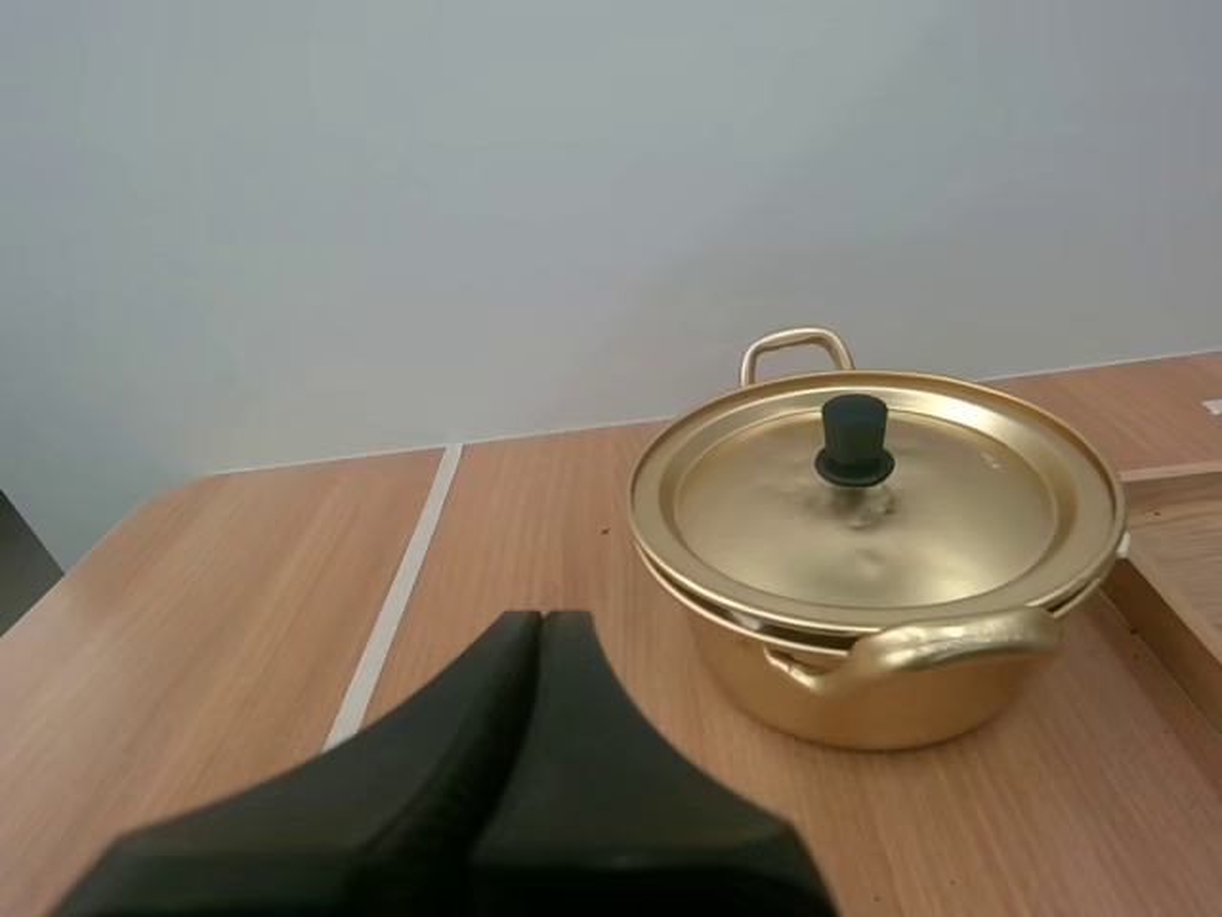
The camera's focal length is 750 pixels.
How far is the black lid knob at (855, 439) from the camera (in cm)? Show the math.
True span: about 3.3 cm
Endpoints: (855, 394), (855, 486)
Span in pixels = 486 - 394 = 92 px
Distance from the camera = focal length * true span / span in pixels = 750 * 3.3 / 92 = 26.9 cm
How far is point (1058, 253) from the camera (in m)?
0.432
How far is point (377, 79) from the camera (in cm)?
38.6
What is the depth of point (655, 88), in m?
0.388
